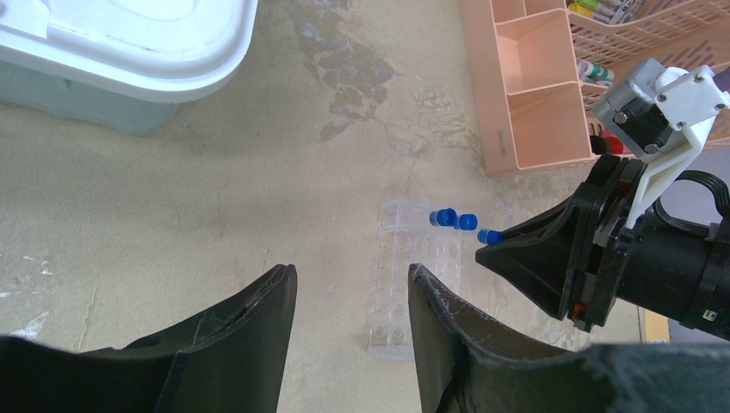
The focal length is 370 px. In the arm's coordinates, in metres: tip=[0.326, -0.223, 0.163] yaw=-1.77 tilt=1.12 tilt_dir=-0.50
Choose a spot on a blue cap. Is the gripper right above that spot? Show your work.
Blue cap: at (490, 237)
Spot straight below the gripper: (252, 277)
Offset right in the picture ≈ 0.161 m
Offset up in the picture ≈ 0.032 m
Picture right, in the arm's axes = (cos(yaw), sin(yaw)) = (cos(-1.77), sin(-1.77)) = (-0.198, -0.980)
Picture up, in the arm's axes = (-sin(yaw), cos(yaw)) = (0.980, -0.198)
Move = offset right × picture right + offset up × picture up = 0.161 × (-0.198, -0.980) + 0.032 × (0.980, -0.198) = (-0.001, -0.164) m
New position = tip + move = (0.326, -0.223) + (-0.001, -0.164) = (0.325, -0.387) m
Length of the move = √((-0.001)² + (-0.164)²) = 0.164 m
Lined up (within 0.02 m)? 0.164 ≥ 0.02, so no
